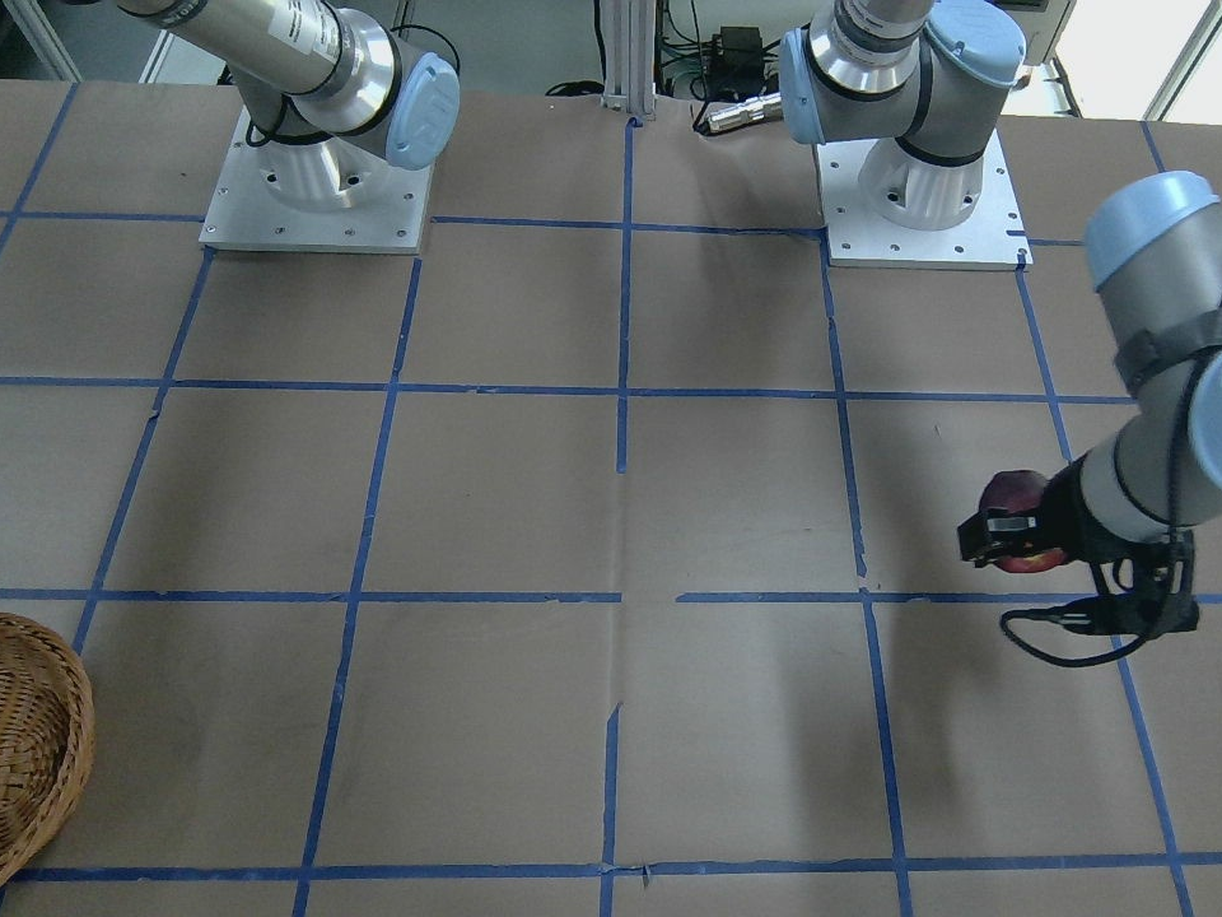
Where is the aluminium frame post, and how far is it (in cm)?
(629, 24), 108.5 cm
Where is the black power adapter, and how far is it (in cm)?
(737, 51), 222.3 cm
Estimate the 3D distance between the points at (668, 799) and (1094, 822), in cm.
36.9
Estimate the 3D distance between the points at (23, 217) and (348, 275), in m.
0.398
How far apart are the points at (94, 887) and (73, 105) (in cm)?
97.4
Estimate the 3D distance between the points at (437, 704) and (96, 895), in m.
0.291
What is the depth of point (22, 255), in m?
1.033
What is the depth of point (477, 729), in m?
0.785
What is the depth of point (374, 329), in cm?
99.6
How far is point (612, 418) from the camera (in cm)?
95.3
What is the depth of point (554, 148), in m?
1.154
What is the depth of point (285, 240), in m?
1.043
